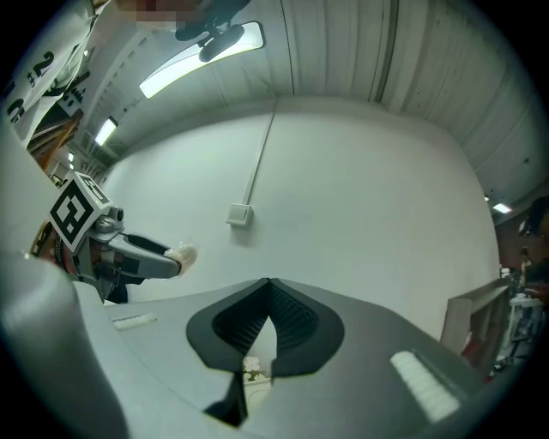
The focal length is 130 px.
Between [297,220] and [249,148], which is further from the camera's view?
[249,148]

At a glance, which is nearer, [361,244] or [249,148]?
[361,244]

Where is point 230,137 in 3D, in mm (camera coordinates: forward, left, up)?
(781, 289, 538)

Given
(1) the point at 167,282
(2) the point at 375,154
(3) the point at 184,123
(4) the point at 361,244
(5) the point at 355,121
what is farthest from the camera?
(3) the point at 184,123

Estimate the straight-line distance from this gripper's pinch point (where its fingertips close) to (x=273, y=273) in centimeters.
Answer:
35.9

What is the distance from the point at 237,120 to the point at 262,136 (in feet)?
1.254

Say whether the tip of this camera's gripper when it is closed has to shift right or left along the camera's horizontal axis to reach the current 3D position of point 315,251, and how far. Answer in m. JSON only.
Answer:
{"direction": "right", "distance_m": 0.157}

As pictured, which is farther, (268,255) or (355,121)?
(355,121)

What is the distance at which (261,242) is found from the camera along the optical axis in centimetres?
48.3

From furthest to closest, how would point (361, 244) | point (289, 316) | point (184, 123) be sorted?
point (184, 123) → point (361, 244) → point (289, 316)

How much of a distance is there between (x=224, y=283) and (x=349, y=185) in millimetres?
651

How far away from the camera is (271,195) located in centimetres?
55.2

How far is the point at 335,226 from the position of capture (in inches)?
17.96

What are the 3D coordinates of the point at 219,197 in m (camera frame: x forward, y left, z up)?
(0.598, 0.260, 0.092)

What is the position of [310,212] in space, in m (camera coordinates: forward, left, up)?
(0.495, -0.145, 0.017)

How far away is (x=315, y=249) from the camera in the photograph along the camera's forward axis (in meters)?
0.440

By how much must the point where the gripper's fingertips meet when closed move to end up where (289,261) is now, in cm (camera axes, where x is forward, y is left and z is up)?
(33.4, -6.6, -10.4)

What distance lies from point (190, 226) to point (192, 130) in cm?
101.9

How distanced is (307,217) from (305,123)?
0.639 m

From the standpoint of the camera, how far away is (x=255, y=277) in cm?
43.8

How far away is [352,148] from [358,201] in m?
0.324

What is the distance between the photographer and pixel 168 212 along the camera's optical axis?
635mm

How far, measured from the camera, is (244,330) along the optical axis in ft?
0.245

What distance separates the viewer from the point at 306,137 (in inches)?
25.90

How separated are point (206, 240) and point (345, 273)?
0.563m

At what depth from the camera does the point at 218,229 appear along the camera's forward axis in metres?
0.535

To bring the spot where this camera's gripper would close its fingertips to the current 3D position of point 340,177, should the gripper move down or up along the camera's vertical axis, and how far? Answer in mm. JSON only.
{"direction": "up", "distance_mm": 230}
